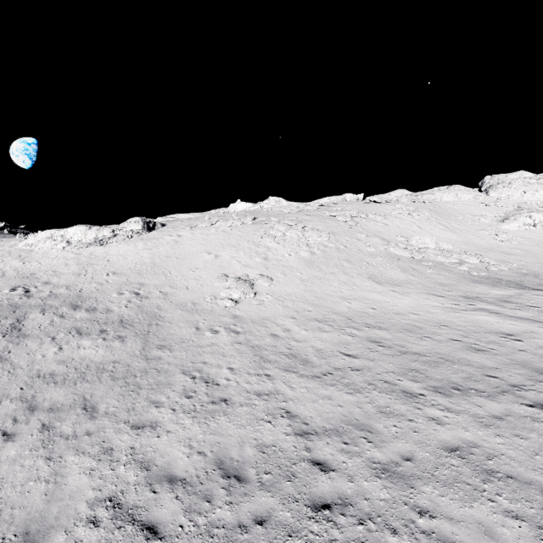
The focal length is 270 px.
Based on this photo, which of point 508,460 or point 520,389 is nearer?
point 508,460

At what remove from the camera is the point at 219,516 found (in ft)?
19.7

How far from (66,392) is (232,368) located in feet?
20.2

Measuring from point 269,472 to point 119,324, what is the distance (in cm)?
1212

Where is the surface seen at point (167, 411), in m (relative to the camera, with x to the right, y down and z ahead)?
(-3.51, 4.74, 9.16)

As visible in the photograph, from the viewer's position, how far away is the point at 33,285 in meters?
20.2

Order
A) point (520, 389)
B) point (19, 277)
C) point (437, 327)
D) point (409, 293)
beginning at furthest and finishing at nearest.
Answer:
point (19, 277), point (409, 293), point (437, 327), point (520, 389)

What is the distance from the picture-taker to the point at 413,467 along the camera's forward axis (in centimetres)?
701

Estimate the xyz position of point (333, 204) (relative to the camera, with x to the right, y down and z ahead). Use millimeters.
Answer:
(10287, -11281, 45406)

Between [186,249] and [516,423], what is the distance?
86.2 feet

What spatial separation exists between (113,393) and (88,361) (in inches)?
121

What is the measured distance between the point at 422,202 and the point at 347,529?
180ft

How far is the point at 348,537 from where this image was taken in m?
5.52

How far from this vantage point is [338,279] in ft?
71.2

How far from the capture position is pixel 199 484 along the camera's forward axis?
6.72 meters

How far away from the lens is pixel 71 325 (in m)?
15.1

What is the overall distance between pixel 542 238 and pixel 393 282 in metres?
28.9

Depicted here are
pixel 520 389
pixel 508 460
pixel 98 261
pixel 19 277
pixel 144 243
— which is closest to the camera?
pixel 508 460

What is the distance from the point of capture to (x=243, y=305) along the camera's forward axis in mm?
17859

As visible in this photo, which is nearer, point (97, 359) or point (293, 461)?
point (293, 461)

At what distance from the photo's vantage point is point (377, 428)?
27.5ft

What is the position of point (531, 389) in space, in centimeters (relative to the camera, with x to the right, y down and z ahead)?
(942, 426, 984)
